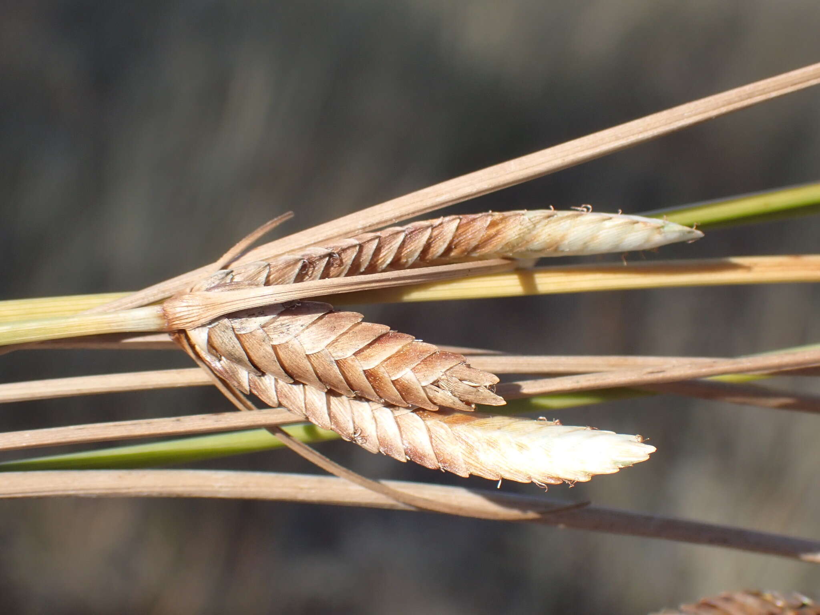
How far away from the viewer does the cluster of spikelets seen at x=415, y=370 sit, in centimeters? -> 1.5
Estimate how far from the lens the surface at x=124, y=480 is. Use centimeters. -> 1.9
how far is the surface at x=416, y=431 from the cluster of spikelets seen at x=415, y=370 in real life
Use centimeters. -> 0.2
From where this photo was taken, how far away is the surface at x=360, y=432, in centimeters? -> 1.6
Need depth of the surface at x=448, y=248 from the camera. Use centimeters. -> 1.8
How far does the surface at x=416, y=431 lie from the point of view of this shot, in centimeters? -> 1.6
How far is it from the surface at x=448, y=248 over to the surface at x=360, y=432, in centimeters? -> 0.6
